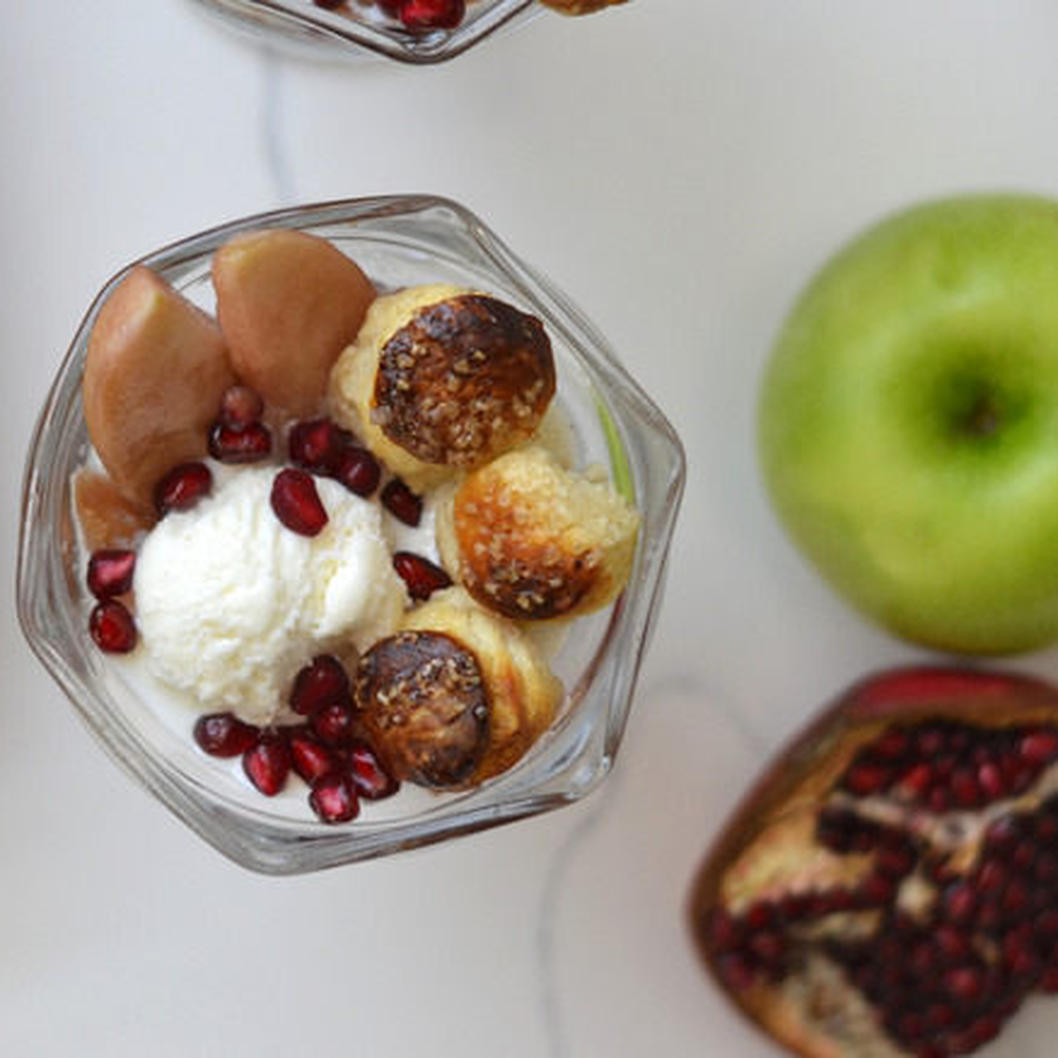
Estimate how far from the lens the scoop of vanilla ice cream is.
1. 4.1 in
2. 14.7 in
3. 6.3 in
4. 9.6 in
2. 14.7 in
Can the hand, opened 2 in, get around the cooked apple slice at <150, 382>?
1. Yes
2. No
1. Yes
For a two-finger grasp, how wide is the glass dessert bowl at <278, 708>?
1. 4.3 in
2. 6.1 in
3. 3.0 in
1. 4.3 in
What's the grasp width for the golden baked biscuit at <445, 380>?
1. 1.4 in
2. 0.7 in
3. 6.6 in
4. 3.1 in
1. 1.4 in
